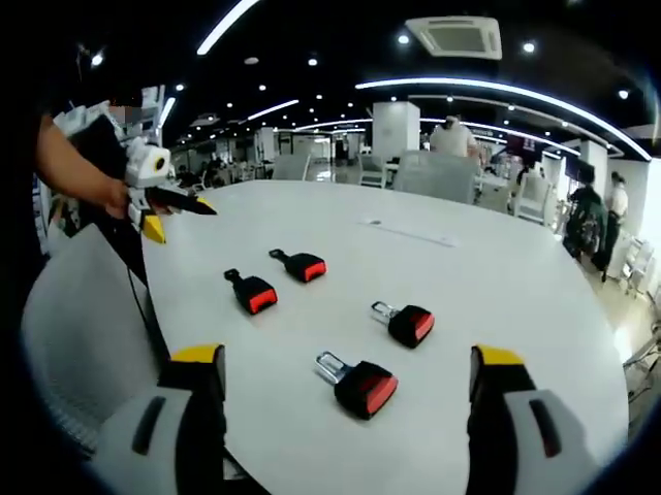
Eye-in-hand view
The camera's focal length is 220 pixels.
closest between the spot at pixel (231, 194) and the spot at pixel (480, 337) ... The spot at pixel (480, 337).
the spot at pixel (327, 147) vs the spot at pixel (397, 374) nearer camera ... The spot at pixel (397, 374).
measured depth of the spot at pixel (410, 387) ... 187 millimeters.
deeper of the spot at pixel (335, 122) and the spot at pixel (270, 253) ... The spot at pixel (335, 122).
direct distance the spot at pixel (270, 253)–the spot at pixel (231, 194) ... 992 millimeters.
